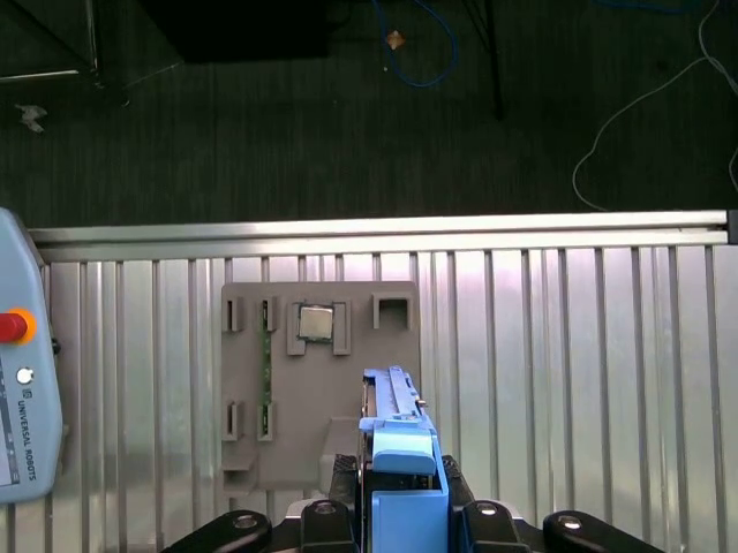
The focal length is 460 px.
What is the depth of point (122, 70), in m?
1.310
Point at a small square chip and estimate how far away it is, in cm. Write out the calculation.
Pixel: (314, 324)
Edge pixels: (315, 305), (315, 341)
Apparent size = 341 - 305 = 36 px
True size ≈ 3.6 cm
Distance = focal length · true size / apparent size = 460 · 3.6 / 36 = 46.0 cm
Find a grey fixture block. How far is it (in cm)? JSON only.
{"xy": [347, 393], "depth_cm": 47.3}
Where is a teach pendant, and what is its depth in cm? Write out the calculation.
Pixel: (23, 393)
Edge pixels: (32, 242), (32, 500)
Apparent size = 500 - 242 = 258 px
True size ≈ 25.8 cm
Distance = focal length · true size / apparent size = 460 · 25.8 / 258 = 46.0 cm
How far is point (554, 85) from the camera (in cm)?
132.2
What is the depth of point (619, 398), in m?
0.481
